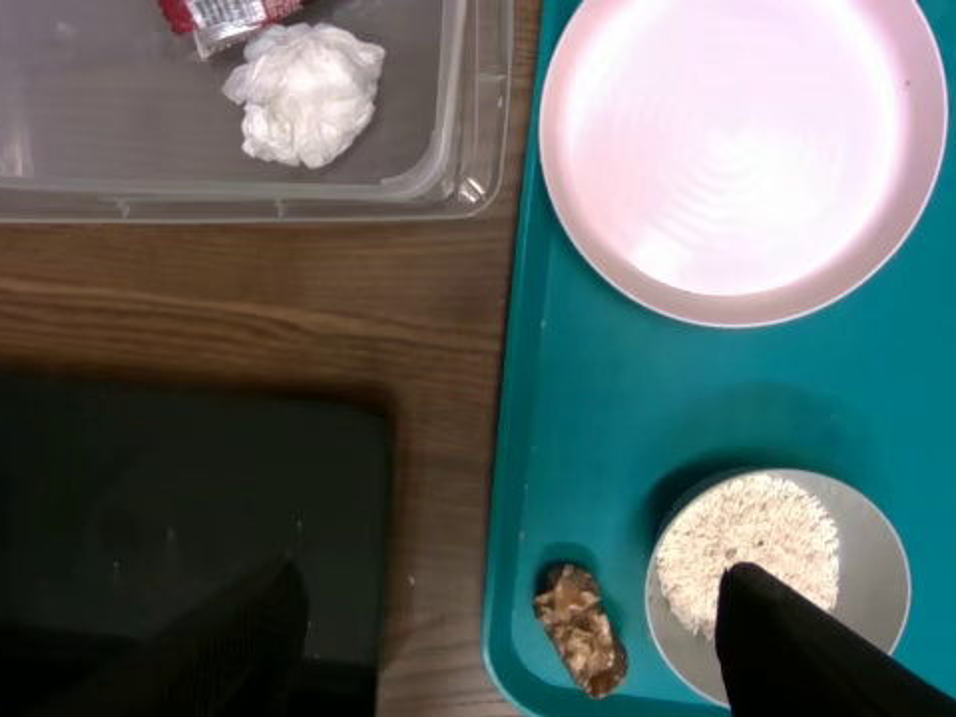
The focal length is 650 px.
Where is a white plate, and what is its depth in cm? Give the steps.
Position in the image: (743, 118)
Opposite edges: (542, 163), (939, 163)
Apparent size = 939 - 542 = 397 px
True size ≈ 18.6 cm
Depth = focal length × true size / apparent size = 650 × 18.6 / 397 = 30.5 cm
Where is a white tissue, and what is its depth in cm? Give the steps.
Position in the image: (305, 80)
Opposite edges: (227, 80), (374, 107)
Apparent size = √((374 - 227)² + (107 - 80)²) = 149 px
True size ≈ 7.3 cm
Depth = focal length × true size / apparent size = 650 × 7.3 / 149 = 31.8 cm
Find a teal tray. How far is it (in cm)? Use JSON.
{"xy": [881, 395], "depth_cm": 33.0}
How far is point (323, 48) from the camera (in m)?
0.295
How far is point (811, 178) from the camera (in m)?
0.318
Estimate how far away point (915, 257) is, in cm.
32.1
